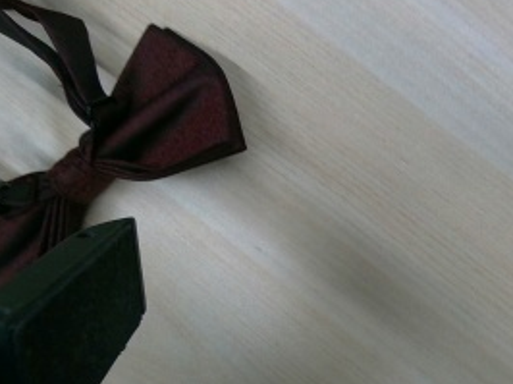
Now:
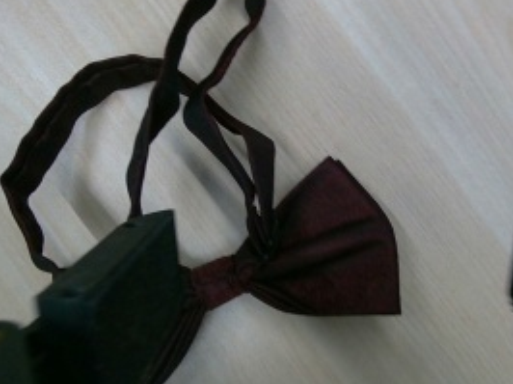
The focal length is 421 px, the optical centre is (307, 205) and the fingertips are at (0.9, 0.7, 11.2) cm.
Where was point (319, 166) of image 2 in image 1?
[143, 36]
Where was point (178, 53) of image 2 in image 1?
out of view
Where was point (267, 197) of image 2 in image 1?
[86, 75]
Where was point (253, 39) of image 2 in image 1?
out of view
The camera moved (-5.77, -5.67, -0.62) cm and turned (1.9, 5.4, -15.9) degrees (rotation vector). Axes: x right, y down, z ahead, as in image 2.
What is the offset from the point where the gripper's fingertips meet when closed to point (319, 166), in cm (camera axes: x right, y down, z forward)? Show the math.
Same point in image 1: (143, 36)
Lens distortion: small
Without the rotation = (143, 36) rotated by (-1.9, -5.4, 15.9) degrees = (152, 1)
Shift in x = 152 - 319 = -167 px
Pixels from centre = 152 - 307 = -155 px
Depth = (focal length * move right - pixels from centre * move ahead) / shift = (421 * (-5.77) - (-155) * (-0.62)) / (-167) = (-2429.17 - 96.1) / (-167) = -2525.27 / (-167) = 15.1 cm
Right of the camera = (x - centre x) * depth / focal length = (319 - 307) * 15.1 / 421 = 0.4 cm
Down from the camera = (y - centre y) * depth / focal length = (166 - 205) * 15.1 / 421 = -1.4 cm
Offset = (right, down, depth) - fingertips = (0.4, -1.4, 15.1) - (0.9, 0.7, 11.2) = (-0.5, -2.1, 3.9) cm
Between the fingers? no
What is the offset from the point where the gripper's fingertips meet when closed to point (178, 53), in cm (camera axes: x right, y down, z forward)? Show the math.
Same point in image 1: out of view, so can't triangulate
Depth ~ 15.3 cm
Right of the camera = (x - centre x) * depth / focal length = (178 - 307) * 15.3 / 421 = -4.7 cm
Down from the camera = (y - centre y) * depth / focal length = (53 - 205) * 15.3 / 421 = -5.5 cm
Offset = (right, down, depth) - fingertips = (-4.7, -5.5, 15.3) - (0.9, 0.7, 11.2) = (-5.6, -6.2, 4.1) cm
Between the fingers? no
